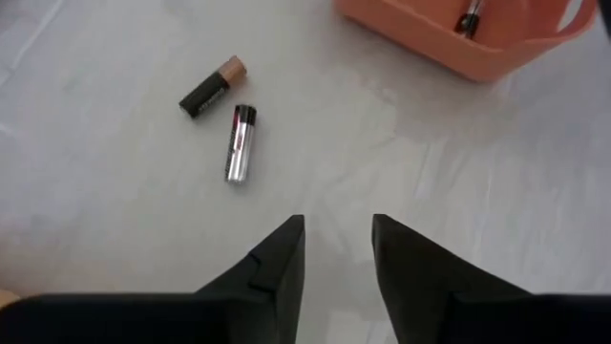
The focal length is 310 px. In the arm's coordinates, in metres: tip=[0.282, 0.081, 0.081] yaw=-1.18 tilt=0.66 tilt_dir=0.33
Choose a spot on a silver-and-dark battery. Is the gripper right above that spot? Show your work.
Silver-and-dark battery: at (244, 115)
Going straight down, the gripper lands at: (319, 246)
Gap right in the image ≈ -0.046 m
Gap up in the image ≈ 0.077 m
Image right, in the arm's axes = (cos(yaw), sin(yaw)) = (cos(-1.18), sin(-1.18)) = (0.381, -0.925)
Image up, in the arm's axes = (-sin(yaw), cos(yaw)) = (0.925, 0.381)
Move = gap right · image right + gap up · image up = -0.046 · (0.381, -0.925) + 0.077 · (0.925, 0.381) = (0.054, 0.072) m
New position = tip + move = (0.282, 0.081) + (0.054, 0.072) = (0.336, 0.153) m
Distance to move = √(0.054² + 0.072²) = 0.090 m
Lined up (within 0.02 m)? 0.090 ≥ 0.02, so no
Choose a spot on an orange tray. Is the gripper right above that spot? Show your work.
Orange tray: at (508, 52)
Going straight down, the gripper lands at: (319, 246)
Gap right in the image ≈ 0.102 m
Gap up in the image ≈ 0.101 m
Image right, in the arm's axes = (cos(yaw), sin(yaw)) = (cos(-1.18), sin(-1.18)) = (0.381, -0.925)
Image up, in the arm's axes = (-sin(yaw), cos(yaw)) = (0.925, 0.381)
Move = gap right · image right + gap up · image up = 0.102 · (0.381, -0.925) + 0.101 · (0.925, 0.381) = (0.132, -0.056) m
New position = tip + move = (0.282, 0.081) + (0.132, -0.056) = (0.414, 0.025) m
Distance to move = √(0.132² + (-0.056)²) = 0.143 m
Lined up (within 0.02 m)? 0.143 ≥ 0.02, so no
